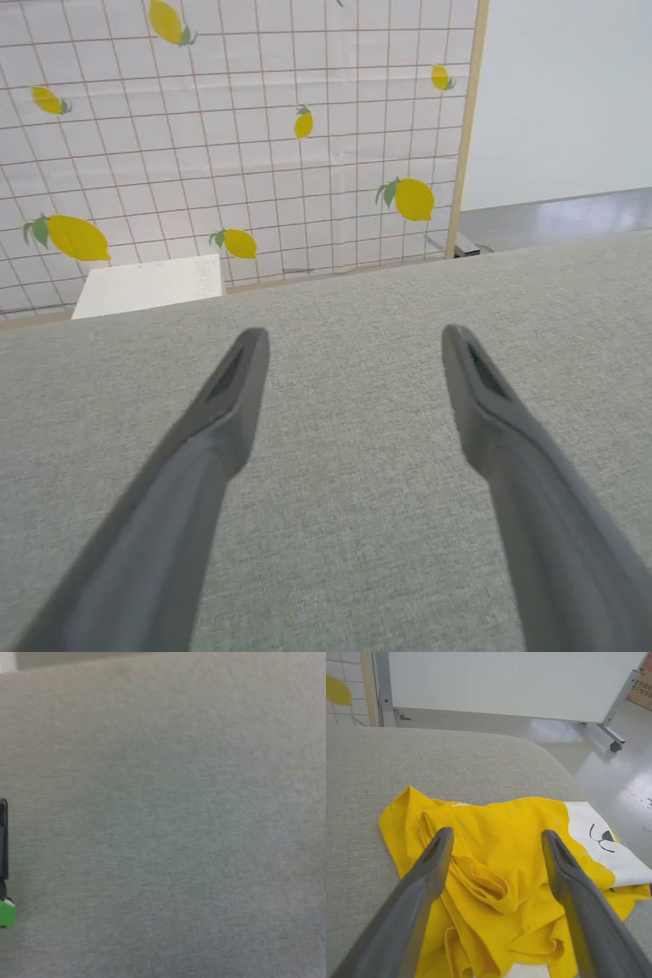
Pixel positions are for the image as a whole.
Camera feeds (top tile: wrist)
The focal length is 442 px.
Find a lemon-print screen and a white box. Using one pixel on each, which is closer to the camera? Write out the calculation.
Lemon-print screen: pixel (78, 135), depth ~ 63.2 cm
White box: pixel (148, 285), depth ~ 71.7 cm
Compare the depths: 63.2 < 71.7
Closer to the camera: lemon-print screen
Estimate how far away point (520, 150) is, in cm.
102.9
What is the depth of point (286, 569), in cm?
15.1
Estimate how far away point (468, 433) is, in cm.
8.4
